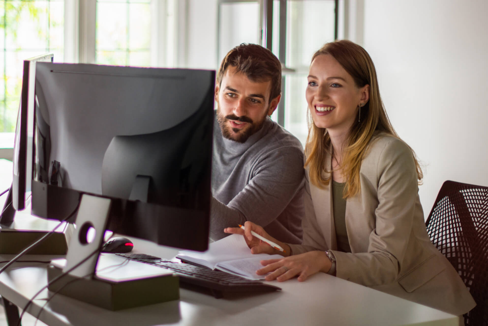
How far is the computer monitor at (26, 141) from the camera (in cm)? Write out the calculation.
Edge pixels: (40, 55), (14, 209)
True size ≈ 31.4 cm
Size in pixels = √((40 - 14)² + (209 - 55)²) = 156 px
Focal length ≈ 1030 px
Distance from the camera = focal length · true size / size in pixels = 1030 · 31.4 / 156 = 207.3 cm
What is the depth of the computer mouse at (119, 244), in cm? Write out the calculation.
Edge pixels: (102, 247), (133, 247)
True size ≈ 6.3 cm
Size in pixels = 133 - 102 = 31 px
Distance from the camera = focal length · true size / size in pixels = 1030 · 6.3 / 31 = 209.3 cm
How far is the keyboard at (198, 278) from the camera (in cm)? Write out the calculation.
Edge pixels: (117, 254), (269, 292)
True size ≈ 29.4 cm
Size in pixels = √((269 - 117)² + (292 - 254)²) = 157 px
Distance from the camera = focal length · true size / size in pixels = 1030 · 29.4 / 157 = 192.9 cm
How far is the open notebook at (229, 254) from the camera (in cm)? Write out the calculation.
Edge pixels: (178, 253), (264, 277)
True size ≈ 18.0 cm
Size in pixels = √((264 - 178)² + (277 - 253)²) = 89 px
Distance from the camera = focal length · true size / size in pixels = 1030 · 18.0 / 89 = 208.3 cm
